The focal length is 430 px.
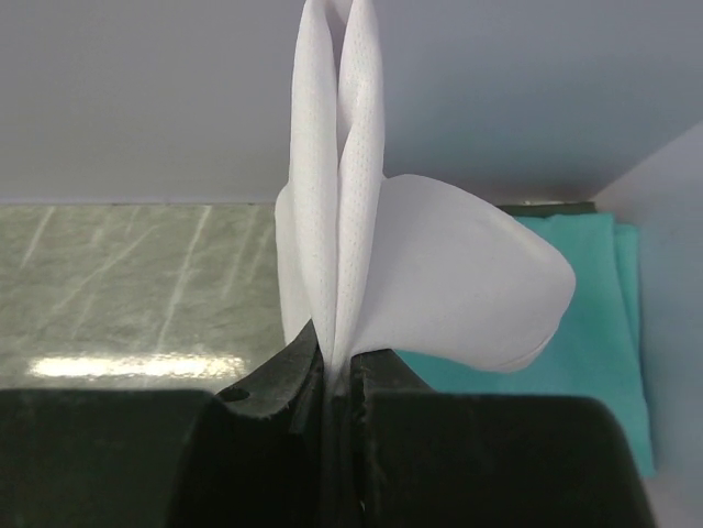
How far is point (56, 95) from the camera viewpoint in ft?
0.832

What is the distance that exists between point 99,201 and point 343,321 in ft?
1.327

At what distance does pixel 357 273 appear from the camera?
0.101 m

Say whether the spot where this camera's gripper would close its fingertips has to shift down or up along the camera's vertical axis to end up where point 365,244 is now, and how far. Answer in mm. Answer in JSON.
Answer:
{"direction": "up", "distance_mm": 22}

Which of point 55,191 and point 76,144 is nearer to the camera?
point 76,144

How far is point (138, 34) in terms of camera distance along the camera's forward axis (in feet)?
0.681

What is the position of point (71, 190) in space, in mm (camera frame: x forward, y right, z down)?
(390, -263, -65)

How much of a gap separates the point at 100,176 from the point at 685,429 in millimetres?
483

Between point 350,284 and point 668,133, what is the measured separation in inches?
11.83

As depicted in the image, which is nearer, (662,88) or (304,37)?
(304,37)

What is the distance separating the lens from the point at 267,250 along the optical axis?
1.306 ft

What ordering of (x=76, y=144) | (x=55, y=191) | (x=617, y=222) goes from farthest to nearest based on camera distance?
(x=55, y=191), (x=617, y=222), (x=76, y=144)

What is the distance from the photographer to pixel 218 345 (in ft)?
1.247

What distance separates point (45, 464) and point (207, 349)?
0.372 meters

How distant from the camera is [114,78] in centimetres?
23.9

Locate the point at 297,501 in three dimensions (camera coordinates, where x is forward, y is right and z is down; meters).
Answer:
(0.067, -0.010, 0.038)

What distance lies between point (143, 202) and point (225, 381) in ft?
0.620

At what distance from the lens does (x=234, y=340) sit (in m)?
0.381

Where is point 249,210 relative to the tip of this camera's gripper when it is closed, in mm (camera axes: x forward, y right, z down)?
(257, -98, -66)

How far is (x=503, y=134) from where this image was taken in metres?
0.297

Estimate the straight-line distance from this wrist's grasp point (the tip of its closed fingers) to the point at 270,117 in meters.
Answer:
0.177

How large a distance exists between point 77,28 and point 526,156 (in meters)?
0.291

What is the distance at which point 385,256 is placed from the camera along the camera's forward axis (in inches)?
4.51

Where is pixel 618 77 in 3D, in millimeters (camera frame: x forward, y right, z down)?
(237, 144, -102)

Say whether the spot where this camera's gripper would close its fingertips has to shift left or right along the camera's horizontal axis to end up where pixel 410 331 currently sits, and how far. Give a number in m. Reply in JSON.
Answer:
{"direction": "right", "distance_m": 0.019}

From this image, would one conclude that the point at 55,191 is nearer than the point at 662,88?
No

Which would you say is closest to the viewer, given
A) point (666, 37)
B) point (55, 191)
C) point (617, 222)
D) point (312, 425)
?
point (312, 425)
